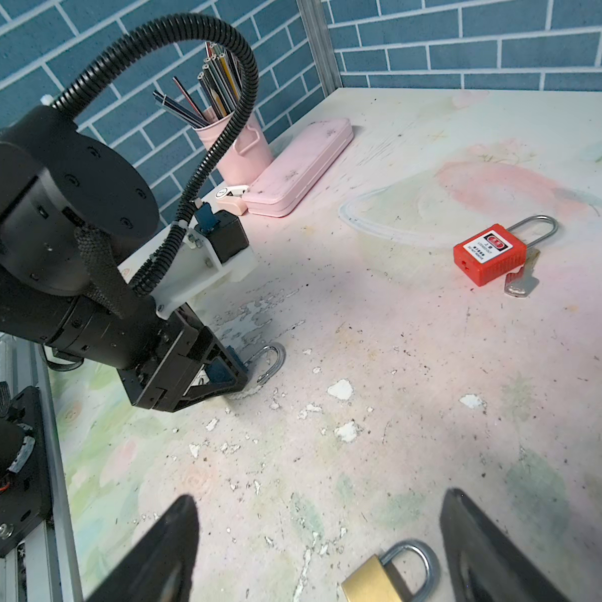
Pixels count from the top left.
If the brass padlock at [377, 581] and the shackle at [273, 359] got mixed up and traded places, where would the shackle at [273, 359] sit relative to the brass padlock at [377, 581] afterward, right or left? Right.
To make the brass padlock at [377, 581] bump the red padlock at [487, 255] by a sideways shove, should the shove go leftward or rightward, as the camera sees it? Rightward.
Suppose a sound pulse were emitted from the camera. Which would it hit later, the brass padlock at [377, 581] or the shackle at [273, 359]? The shackle.
With y pointing up, when moving the mouse from the shackle at [273, 359] to the red padlock at [487, 255], is the vertical offset positive or negative? Positive.
To find the red padlock at [487, 255] in the image after spotting the shackle at [273, 359], should I look left or right? Right.
